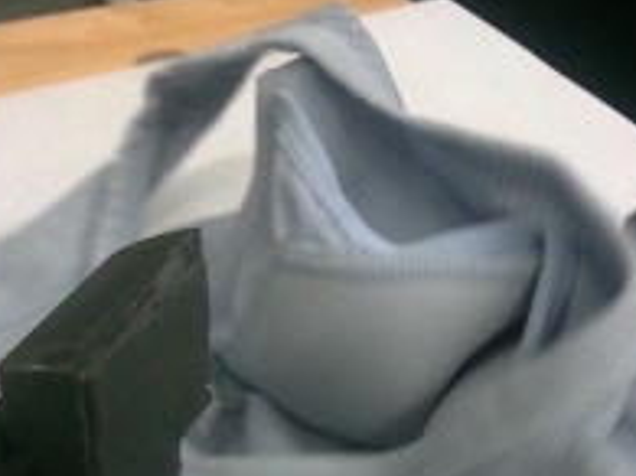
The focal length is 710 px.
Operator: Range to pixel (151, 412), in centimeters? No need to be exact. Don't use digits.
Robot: eight centimetres
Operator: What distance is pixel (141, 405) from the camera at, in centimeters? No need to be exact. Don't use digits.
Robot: eight centimetres
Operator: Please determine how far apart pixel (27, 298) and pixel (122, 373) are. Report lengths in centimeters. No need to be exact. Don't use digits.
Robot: twenty-two centimetres
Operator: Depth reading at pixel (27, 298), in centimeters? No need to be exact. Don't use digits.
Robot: twenty-eight centimetres
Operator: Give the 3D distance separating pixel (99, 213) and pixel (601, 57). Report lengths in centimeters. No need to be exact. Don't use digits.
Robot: one hundred three centimetres
